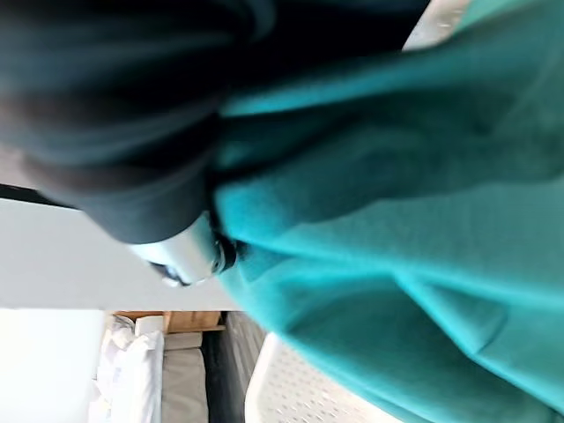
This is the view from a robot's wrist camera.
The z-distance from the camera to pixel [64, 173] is 0.048 meters.
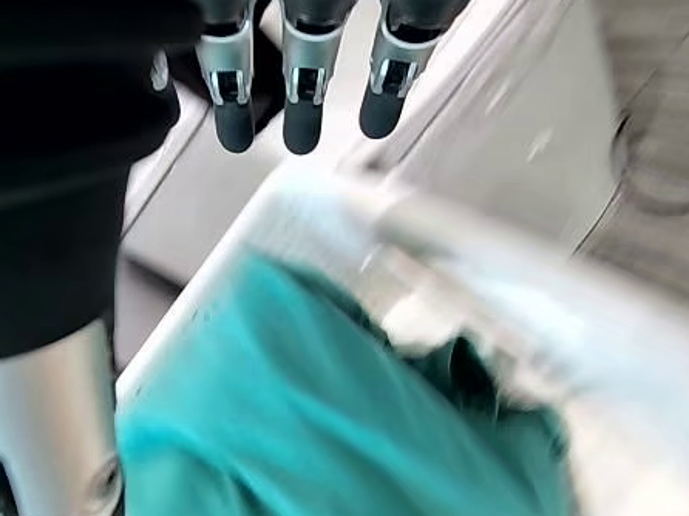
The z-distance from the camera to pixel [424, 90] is 0.377 meters.
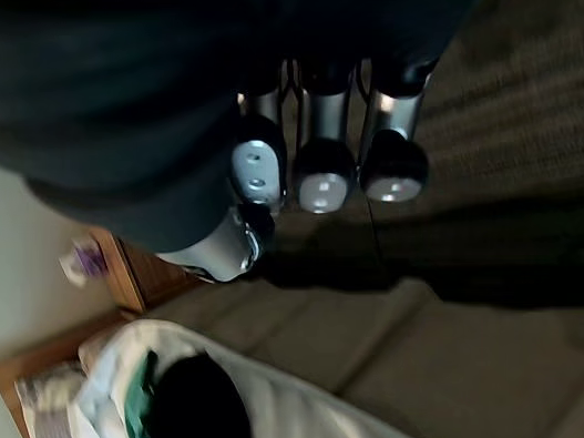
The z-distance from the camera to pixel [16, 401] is 0.849 meters.
